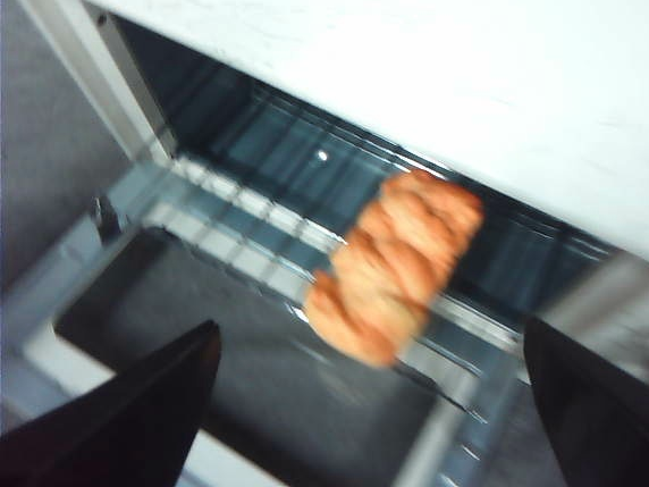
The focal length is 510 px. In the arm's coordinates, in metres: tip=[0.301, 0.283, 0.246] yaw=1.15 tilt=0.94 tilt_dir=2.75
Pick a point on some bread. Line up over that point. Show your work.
Bread: pixel (404, 245)
Where the gripper would land: (383, 459)
Offset right in the picture ≈ 0.011 m
Offset up in the picture ≈ 0.074 m
Picture right, in the arm's axes = (cos(yaw), sin(yaw)) = (cos(1.15), sin(1.15)) = (0.408, 0.913)
Picture up, in the arm's axes = (-sin(yaw), cos(yaw)) = (-0.913, 0.408)
Move = offset right × picture right + offset up × picture up = 0.011 × (0.408, 0.913) + 0.074 × (-0.913, 0.408) = (-0.063, 0.040) m
New position = tip + move = (0.301, 0.283) + (-0.063, 0.040) = (0.238, 0.323) m
Distance to move = √((-0.063)² + 0.040²) = 0.075 m
Lined up already (within 0.02 m)? 0.075 ≥ 0.02, so no
